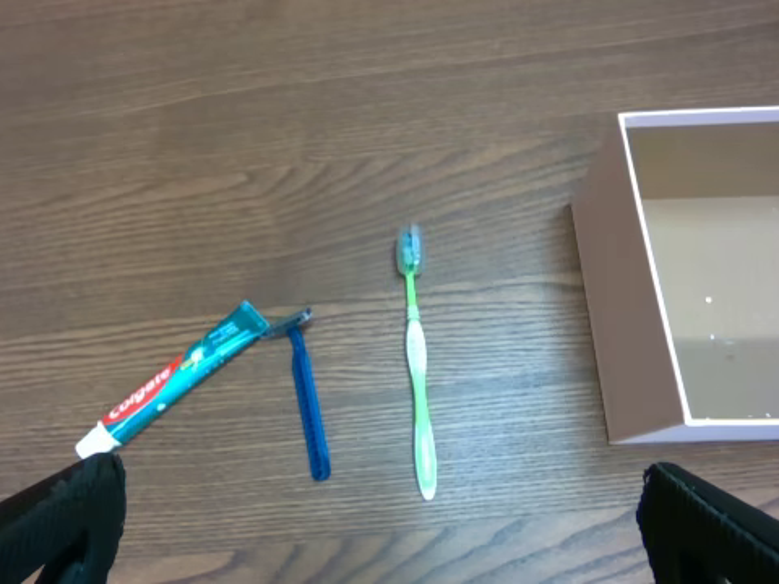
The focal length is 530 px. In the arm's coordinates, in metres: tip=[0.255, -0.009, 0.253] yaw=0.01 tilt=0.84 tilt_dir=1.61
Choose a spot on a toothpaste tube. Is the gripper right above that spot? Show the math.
Toothpaste tube: pixel (172, 382)
Spot straight below the gripper: (393, 499)
Offset right in the image ≈ -0.149 m
Offset up in the image ≈ 0.072 m
Image right, in the arm's axes = (cos(yaw), sin(yaw)) = (cos(0.01), sin(0.01)) = (1.000, 0.010)
Image up, in the arm's axes = (-sin(yaw), cos(yaw)) = (-0.010, 1.000)
Move = offset right × image right + offset up × image up = -0.149 × (1.000, 0.010) + 0.072 × (-0.010, 1.000) = (-0.150, 0.071) m
Target = tip + move = (0.255, -0.009) + (-0.150, 0.071) = (0.105, 0.062) m
Distance to move = √((-0.150)² + 0.071²) = 0.166 m
Lined up (within 0.02 m)? 0.166 ≥ 0.02, so no
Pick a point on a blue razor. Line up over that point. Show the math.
Blue razor: pixel (305, 404)
Spot straight below the gripper: (393, 499)
Offset right in the image ≈ -0.059 m
Offset up in the image ≈ 0.060 m
Image right, in the arm's axes = (cos(yaw), sin(yaw)) = (cos(0.01), sin(0.01)) = (1.000, 0.010)
Image up, in the arm's axes = (-sin(yaw), cos(yaw)) = (-0.010, 1.000)
Move = offset right × image right + offset up × image up = -0.059 × (1.000, 0.010) + 0.060 × (-0.010, 1.000) = (-0.060, 0.059) m
Target = tip + move = (0.255, -0.009) + (-0.060, 0.059) = (0.195, 0.050) m
Distance to move = √((-0.060)² + 0.059²) = 0.084 m
Lined up before moving (within 0.02 m)? 0.084 ≥ 0.02, so no
